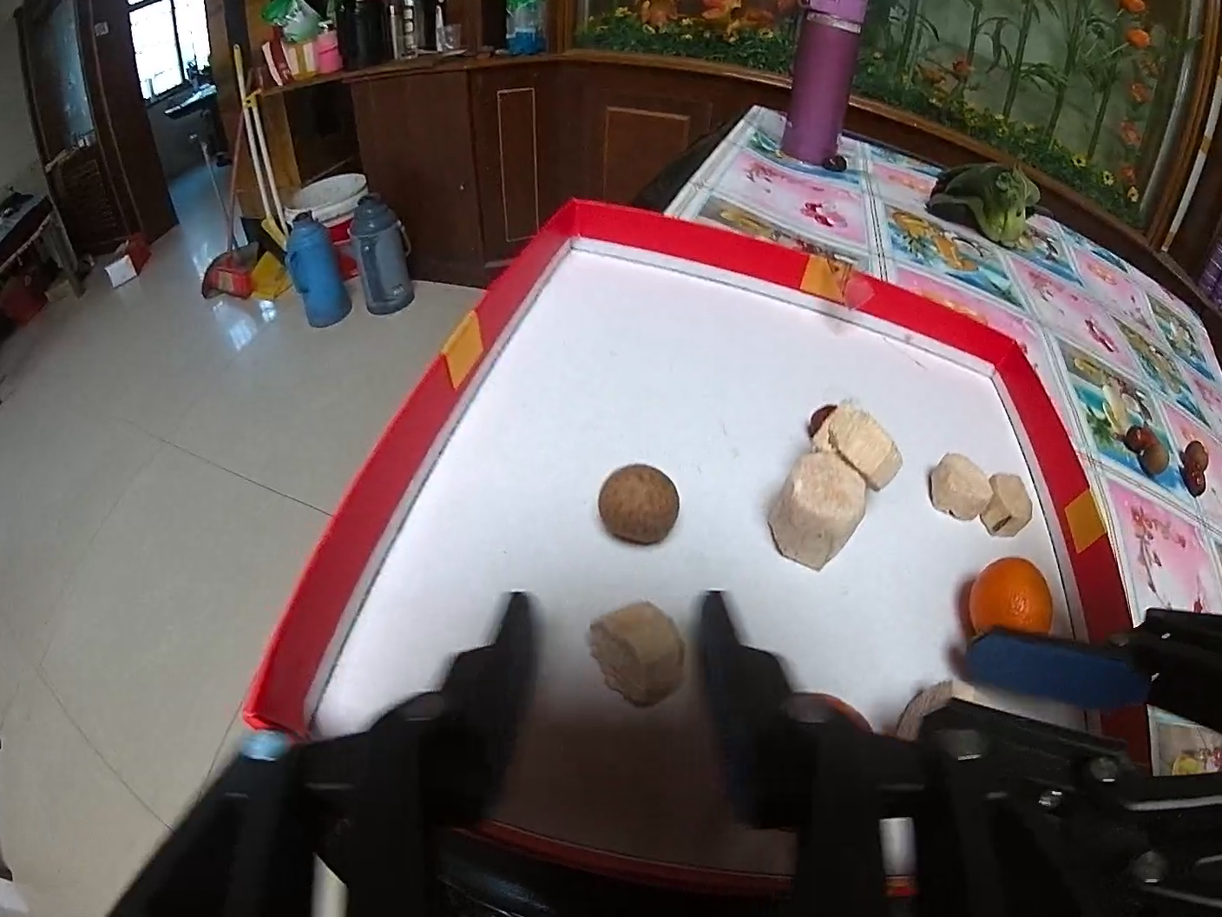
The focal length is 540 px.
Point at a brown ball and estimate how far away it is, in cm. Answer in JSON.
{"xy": [640, 503], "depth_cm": 14.2}
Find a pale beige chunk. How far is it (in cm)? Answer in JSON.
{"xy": [817, 511], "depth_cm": 13.4}
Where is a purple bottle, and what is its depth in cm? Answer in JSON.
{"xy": [823, 103], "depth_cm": 39.9}
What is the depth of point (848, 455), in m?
0.142
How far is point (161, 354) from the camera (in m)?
1.337
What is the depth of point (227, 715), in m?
0.716
